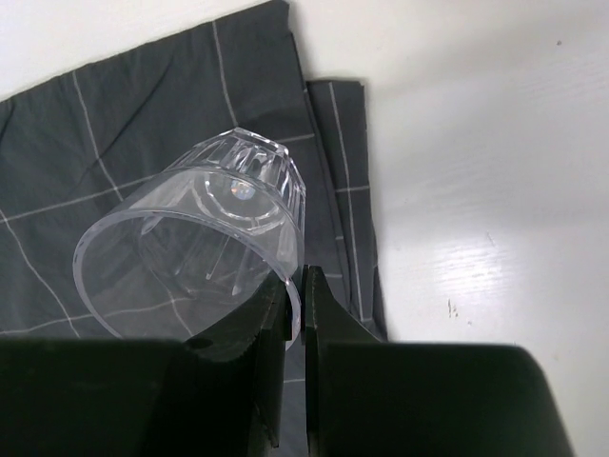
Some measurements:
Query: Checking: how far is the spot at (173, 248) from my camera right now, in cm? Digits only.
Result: 17
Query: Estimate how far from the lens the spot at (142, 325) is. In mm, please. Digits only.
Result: 156
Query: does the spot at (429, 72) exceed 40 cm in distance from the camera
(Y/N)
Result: N
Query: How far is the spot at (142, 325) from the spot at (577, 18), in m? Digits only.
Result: 0.26
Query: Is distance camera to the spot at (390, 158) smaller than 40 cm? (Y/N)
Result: Y
